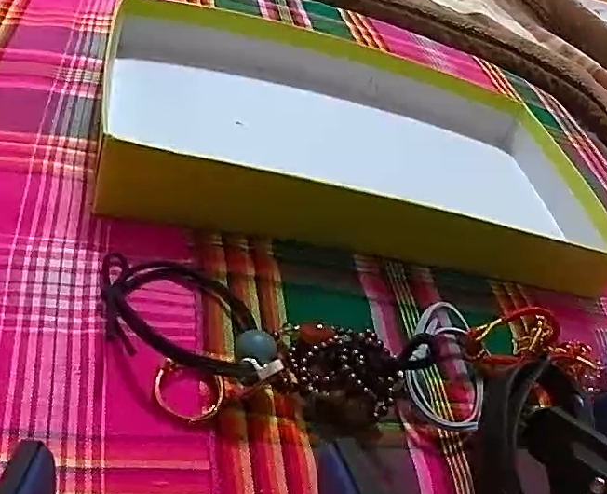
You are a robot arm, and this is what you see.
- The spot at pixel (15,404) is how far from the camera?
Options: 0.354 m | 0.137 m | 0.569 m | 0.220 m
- 0.137 m
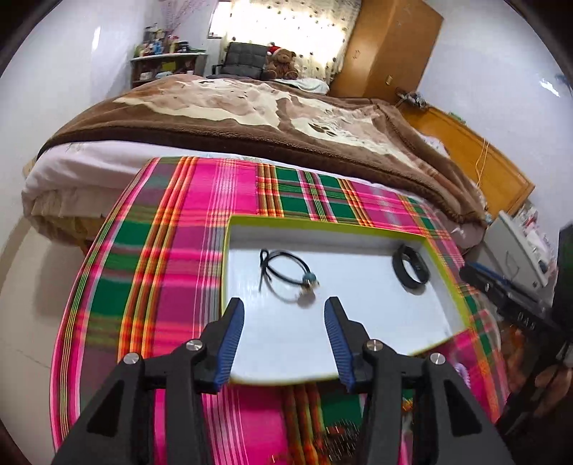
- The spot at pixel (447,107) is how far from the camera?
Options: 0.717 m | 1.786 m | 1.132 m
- 1.132 m
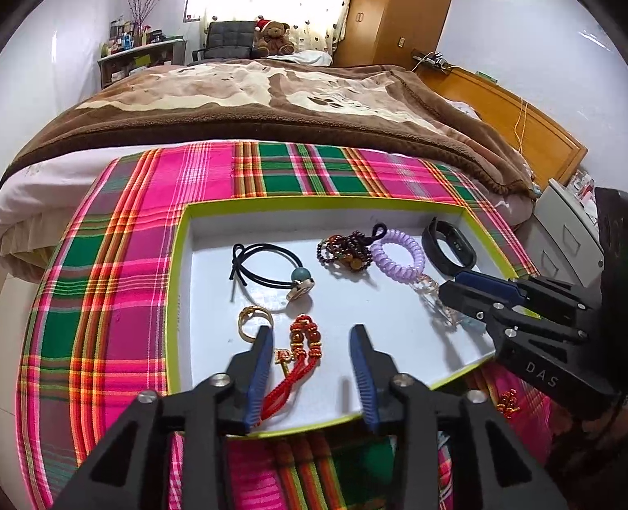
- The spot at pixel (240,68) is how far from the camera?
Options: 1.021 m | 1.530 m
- 1.021 m
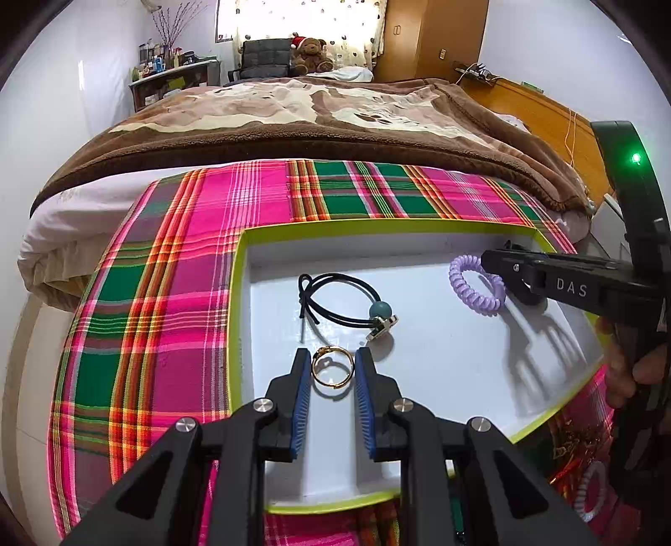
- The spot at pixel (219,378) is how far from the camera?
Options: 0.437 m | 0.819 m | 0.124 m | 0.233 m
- 0.124 m
